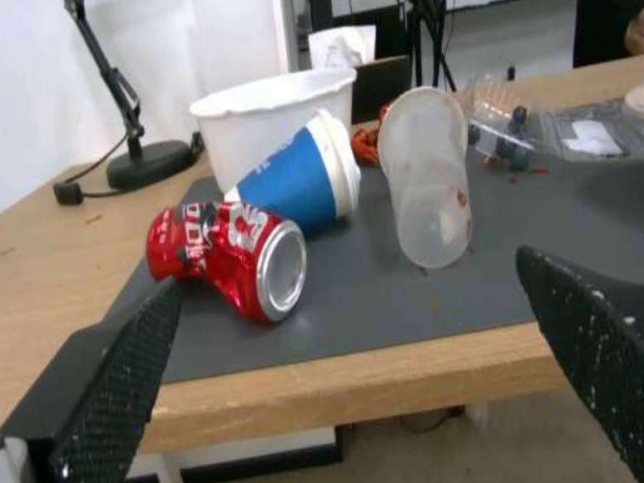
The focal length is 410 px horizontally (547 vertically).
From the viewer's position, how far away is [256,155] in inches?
18.78

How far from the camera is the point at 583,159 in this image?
44.6 centimetres

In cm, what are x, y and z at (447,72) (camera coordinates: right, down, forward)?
(63.9, -65.0, 209.8)

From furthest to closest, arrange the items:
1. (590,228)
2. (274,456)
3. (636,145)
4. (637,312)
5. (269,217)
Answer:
(274,456)
(636,145)
(590,228)
(269,217)
(637,312)

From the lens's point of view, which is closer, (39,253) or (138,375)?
(138,375)

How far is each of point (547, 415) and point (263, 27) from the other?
1188 mm

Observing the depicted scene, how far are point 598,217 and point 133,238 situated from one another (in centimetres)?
48.7

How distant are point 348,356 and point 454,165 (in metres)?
0.15

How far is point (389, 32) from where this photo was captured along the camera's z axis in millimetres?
2611

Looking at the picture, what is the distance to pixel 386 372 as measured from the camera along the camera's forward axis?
248 mm

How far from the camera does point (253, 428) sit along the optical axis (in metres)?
0.25

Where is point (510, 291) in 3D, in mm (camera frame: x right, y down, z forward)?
(133, 27, 291)

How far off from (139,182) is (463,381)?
1.880ft

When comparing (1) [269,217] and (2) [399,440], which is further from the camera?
(2) [399,440]

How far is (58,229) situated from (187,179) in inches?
7.51

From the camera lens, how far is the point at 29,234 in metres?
0.56

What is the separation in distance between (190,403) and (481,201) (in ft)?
1.02

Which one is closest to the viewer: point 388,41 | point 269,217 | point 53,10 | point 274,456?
point 269,217

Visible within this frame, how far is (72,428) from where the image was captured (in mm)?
69

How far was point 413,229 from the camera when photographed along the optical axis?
12.63 inches

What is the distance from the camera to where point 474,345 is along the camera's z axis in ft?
0.83

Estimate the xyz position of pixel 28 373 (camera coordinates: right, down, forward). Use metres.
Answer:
(-0.228, 0.077, 0.306)
